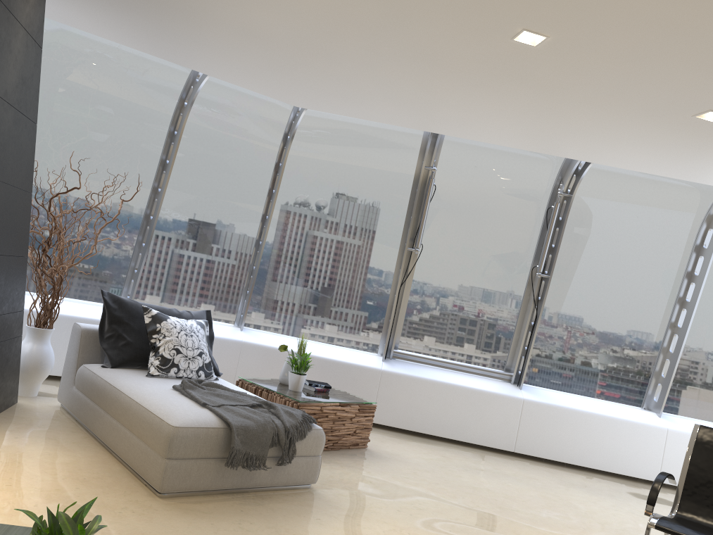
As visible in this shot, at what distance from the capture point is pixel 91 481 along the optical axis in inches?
142

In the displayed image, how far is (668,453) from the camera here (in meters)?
6.58

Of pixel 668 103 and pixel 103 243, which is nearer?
pixel 668 103

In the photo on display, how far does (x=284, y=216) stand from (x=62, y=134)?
235cm

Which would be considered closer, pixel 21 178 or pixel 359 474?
pixel 21 178

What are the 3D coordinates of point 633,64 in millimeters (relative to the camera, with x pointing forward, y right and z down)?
(3447, 1528, -1122)

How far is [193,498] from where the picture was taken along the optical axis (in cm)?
366

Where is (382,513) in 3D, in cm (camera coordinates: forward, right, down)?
(405, 17, 159)

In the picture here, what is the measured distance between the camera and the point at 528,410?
665 centimetres

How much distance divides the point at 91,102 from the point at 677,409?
276 inches

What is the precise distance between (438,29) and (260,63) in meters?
1.64

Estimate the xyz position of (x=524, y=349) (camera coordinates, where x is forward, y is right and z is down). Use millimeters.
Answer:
(7014, 1882, 921)

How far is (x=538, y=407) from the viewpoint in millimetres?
6645

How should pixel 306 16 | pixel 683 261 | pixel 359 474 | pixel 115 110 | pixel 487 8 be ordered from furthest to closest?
pixel 683 261 → pixel 115 110 → pixel 359 474 → pixel 306 16 → pixel 487 8

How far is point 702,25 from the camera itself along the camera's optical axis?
291 cm

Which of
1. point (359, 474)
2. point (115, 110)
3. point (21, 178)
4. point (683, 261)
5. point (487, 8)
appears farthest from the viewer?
point (683, 261)

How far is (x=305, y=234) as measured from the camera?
6.99 metres

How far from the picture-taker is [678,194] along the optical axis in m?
6.44

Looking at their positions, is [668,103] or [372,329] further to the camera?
[372,329]

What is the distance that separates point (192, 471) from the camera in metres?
3.64

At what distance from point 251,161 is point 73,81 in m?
1.85

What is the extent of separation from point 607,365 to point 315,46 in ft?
16.4

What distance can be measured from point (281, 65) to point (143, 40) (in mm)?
1062
